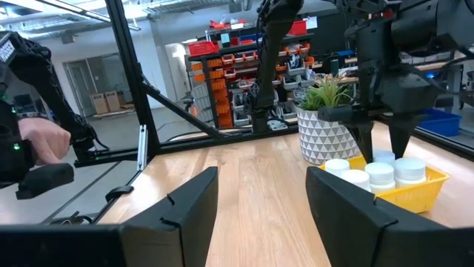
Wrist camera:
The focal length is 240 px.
Say the depth of the yellow basket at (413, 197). Use cm. Leave out the unit. -> 31.8
How far ahead of the fingertips, along the approach axis, is the patterned plant pot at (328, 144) in cm? Leave out the unit. -> 37.5
State whether the yellow basket appears left or right of the gripper. -> right
How much do the fingers need to go left or right to get in line with the patterned plant pot in cm? -> 17.9 to the right
